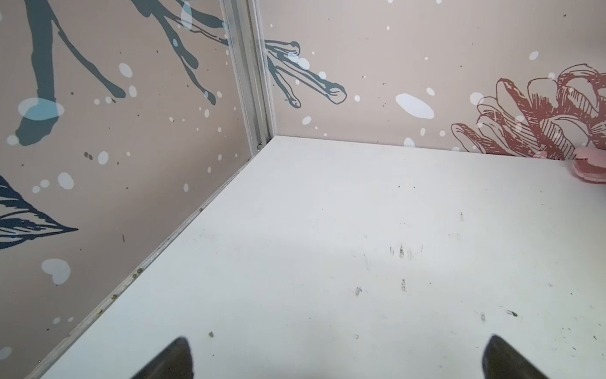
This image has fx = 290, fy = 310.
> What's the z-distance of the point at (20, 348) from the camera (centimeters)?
27.7 cm.
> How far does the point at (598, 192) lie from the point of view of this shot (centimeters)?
30.7 cm.
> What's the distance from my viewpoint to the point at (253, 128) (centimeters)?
54.1 cm.
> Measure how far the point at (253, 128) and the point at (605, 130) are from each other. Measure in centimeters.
54.6 cm.
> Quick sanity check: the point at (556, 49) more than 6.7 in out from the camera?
Yes.
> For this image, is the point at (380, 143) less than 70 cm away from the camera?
Yes.
